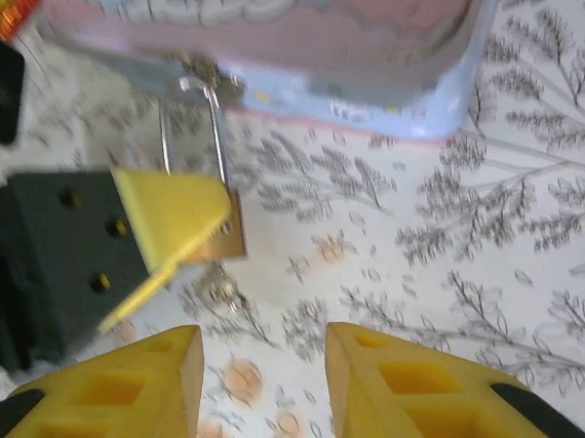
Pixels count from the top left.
How far must the fingertips go to be at the tiny brass-coloured padlock at x=228, y=243? (Unit: centimetres) Just the number. 5.5
